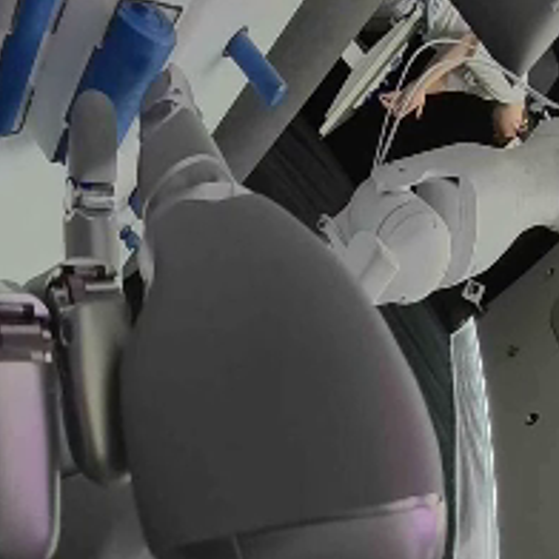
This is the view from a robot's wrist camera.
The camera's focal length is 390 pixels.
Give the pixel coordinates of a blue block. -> <115, 64>
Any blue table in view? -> Nope
